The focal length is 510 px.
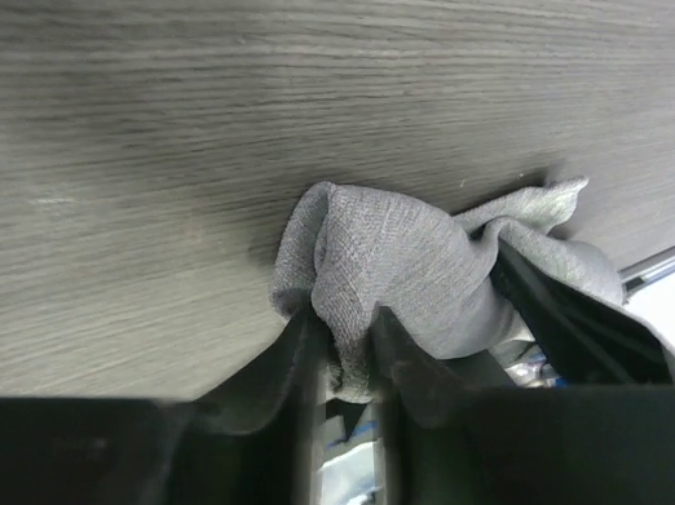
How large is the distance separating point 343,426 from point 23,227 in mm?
284

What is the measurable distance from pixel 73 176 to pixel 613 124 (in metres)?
0.20

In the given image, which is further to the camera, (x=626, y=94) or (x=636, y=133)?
(x=636, y=133)

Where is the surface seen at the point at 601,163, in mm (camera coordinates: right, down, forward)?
(124, -42, 231)

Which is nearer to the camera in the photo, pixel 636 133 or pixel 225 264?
pixel 225 264

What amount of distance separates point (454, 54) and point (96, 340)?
0.12 metres

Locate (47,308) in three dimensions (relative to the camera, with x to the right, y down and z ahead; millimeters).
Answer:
(-67, 13, 120)

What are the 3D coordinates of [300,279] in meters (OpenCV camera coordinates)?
(-0.010, 0.008, 0.143)

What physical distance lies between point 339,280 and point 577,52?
0.10m

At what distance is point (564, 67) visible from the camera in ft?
0.50

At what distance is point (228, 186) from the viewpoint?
11.8 cm

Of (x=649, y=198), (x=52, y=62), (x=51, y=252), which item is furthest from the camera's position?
(x=649, y=198)

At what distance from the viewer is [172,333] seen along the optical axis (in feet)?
0.51

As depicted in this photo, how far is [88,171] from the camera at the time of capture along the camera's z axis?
9.6 centimetres

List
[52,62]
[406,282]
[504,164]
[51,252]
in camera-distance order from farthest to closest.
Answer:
[504,164] > [406,282] > [51,252] > [52,62]

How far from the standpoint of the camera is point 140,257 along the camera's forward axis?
12.2 cm

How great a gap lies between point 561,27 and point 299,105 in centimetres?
8.0

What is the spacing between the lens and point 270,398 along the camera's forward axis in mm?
77

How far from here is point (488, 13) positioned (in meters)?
0.12

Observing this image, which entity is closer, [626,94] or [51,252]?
[51,252]

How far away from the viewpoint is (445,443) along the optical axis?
0.142 feet

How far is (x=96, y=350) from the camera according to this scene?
142mm

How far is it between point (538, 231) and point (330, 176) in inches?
4.94
